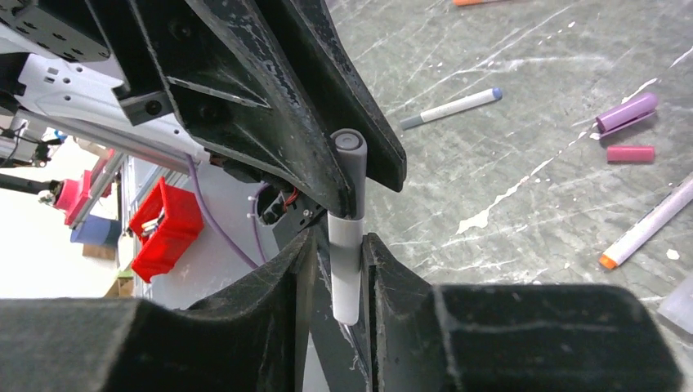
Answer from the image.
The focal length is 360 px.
the spot at x=272, y=349 compared to the spot at x=135, y=123, nearer ... spot at x=272, y=349
the spot at x=25, y=169 camera depth (mm) ... 1177
distance from camera to the spot at x=457, y=96 (mm) ... 417
